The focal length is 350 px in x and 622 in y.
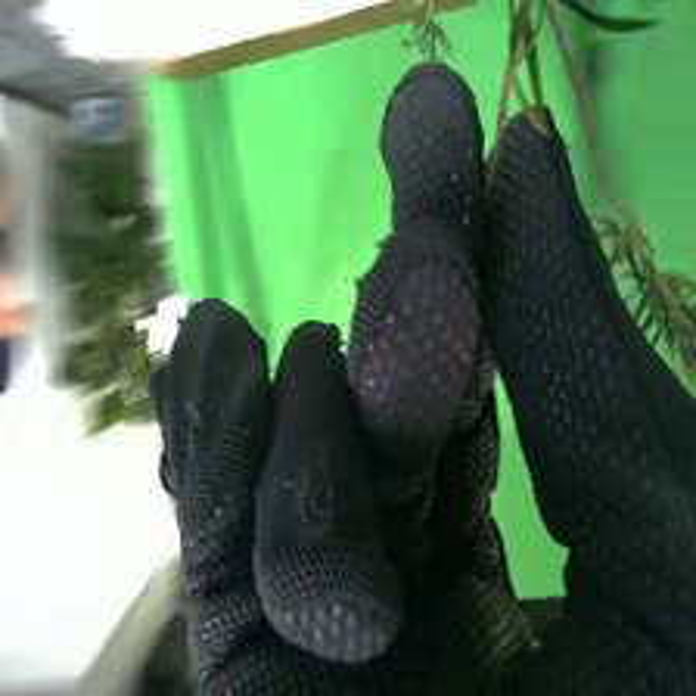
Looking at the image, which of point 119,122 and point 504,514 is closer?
point 504,514

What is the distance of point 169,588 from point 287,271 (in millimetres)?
2886

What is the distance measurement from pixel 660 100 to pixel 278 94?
1228 millimetres

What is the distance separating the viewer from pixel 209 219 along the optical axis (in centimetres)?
122.4

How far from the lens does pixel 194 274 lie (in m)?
1.237

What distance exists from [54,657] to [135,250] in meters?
1.594

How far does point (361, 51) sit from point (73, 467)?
257.8cm

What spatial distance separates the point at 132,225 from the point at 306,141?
1871 millimetres

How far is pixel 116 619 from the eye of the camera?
270.0cm

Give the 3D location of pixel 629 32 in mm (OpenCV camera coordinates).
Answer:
(872, -553, 1091)

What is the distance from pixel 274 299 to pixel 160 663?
2441mm

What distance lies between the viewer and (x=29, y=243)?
2.299 m

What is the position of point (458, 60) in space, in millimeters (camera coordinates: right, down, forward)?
(348, -522, 1136)

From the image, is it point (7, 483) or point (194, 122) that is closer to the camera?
point (194, 122)

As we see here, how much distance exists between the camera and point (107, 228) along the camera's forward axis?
7.757 ft

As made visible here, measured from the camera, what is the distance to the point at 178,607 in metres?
3.132

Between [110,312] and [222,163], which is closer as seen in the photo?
[222,163]

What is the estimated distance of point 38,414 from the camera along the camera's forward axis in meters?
2.248

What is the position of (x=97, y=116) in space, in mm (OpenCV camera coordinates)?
(-1890, -962, 2593)

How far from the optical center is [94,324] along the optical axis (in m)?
2.429

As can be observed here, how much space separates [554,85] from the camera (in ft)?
3.642
